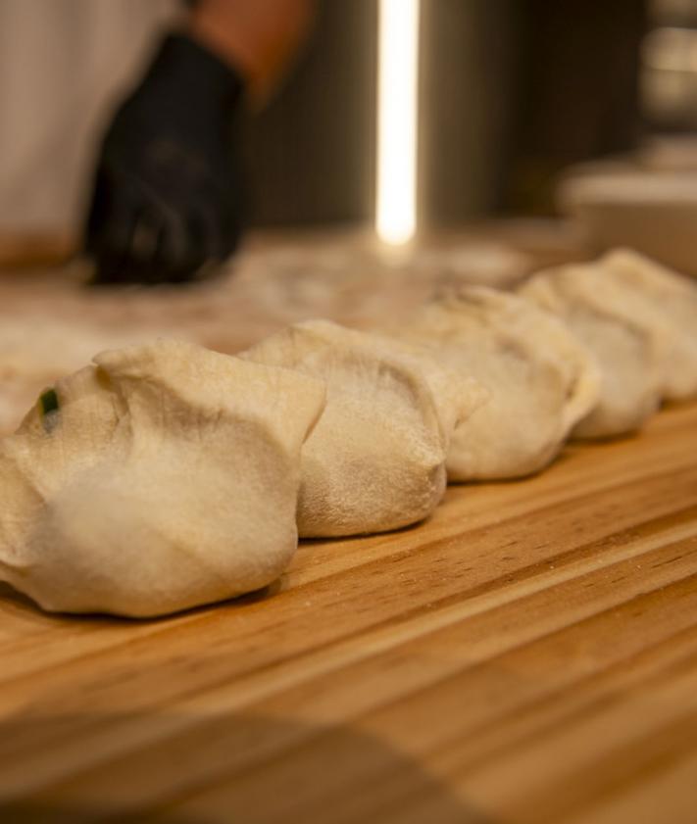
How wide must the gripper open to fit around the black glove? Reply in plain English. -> That'd be about 89 mm.
